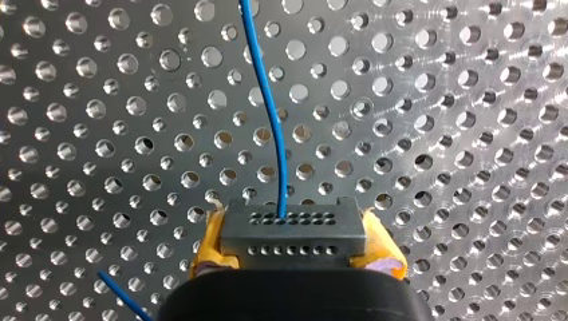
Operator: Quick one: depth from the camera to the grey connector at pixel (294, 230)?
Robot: 0.116 m.
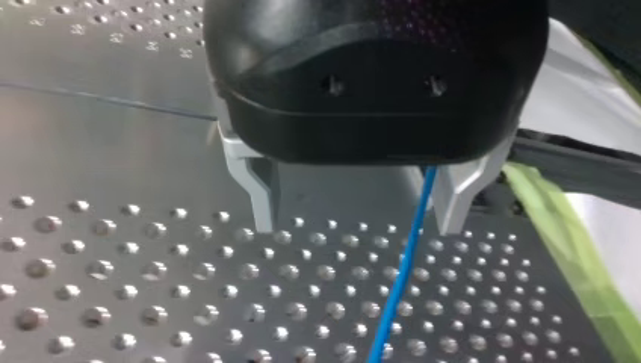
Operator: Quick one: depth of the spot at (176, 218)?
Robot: 0.208 m.
